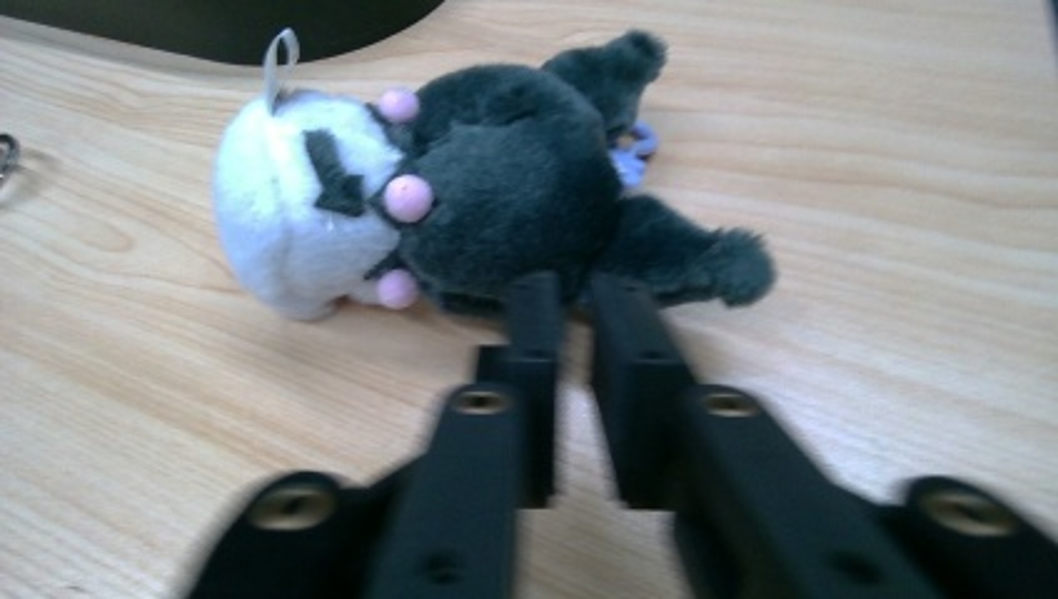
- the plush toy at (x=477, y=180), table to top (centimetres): 5.3
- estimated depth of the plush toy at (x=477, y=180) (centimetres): 12.4
